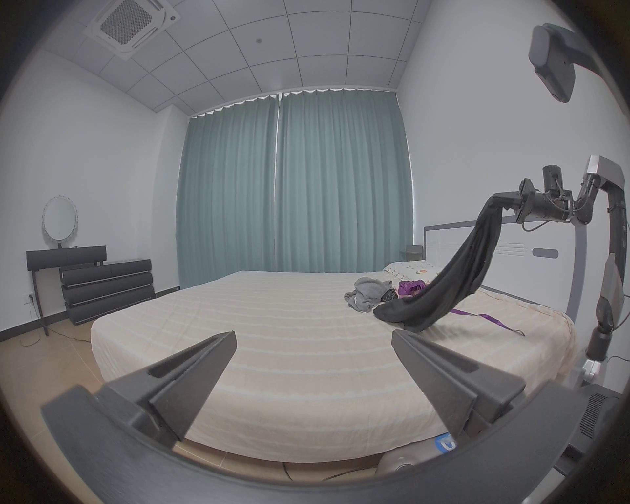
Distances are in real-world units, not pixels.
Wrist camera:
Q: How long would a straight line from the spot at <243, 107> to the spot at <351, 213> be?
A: The distance from the spot at <243, 107> to the spot at <351, 213> is 2.28 meters.
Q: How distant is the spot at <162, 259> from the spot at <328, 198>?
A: Between the spot at <328, 198> and the spot at <162, 259>, the distance is 2.44 meters.
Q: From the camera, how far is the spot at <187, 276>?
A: The spot at <187, 276> has a depth from the camera of 2.18 meters.
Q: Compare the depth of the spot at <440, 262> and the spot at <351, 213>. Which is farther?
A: Ranking the spot at <440, 262> and the spot at <351, 213> by depth, the farther comes out as the spot at <351, 213>.
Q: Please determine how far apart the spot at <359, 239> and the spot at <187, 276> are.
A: The estimated distance from the spot at <187, 276> to the spot at <359, 239> is 2.49 meters.
